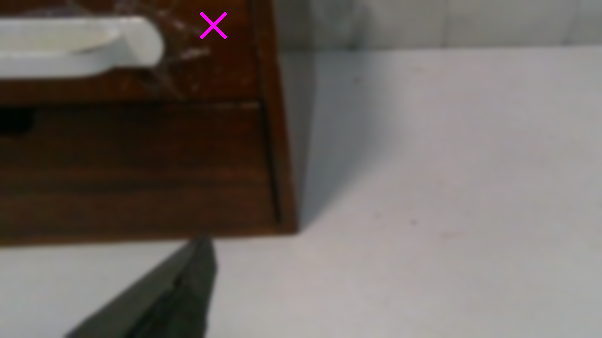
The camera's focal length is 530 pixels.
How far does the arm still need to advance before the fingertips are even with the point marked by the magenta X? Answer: 21.7 cm.
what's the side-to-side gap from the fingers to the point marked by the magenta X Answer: Left 10.4 cm.
